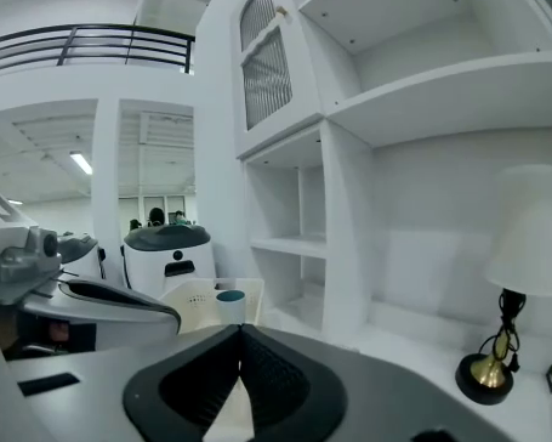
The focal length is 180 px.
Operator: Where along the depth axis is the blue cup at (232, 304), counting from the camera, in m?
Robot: Around 0.400 m
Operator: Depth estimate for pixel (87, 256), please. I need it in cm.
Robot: Around 60.2 cm
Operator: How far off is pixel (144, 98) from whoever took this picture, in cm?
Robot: Around 138.4 cm
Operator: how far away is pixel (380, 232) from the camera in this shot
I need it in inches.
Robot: Around 19.4 in
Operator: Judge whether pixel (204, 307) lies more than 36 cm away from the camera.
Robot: Yes
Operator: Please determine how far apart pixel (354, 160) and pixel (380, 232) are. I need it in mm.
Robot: Around 225 mm
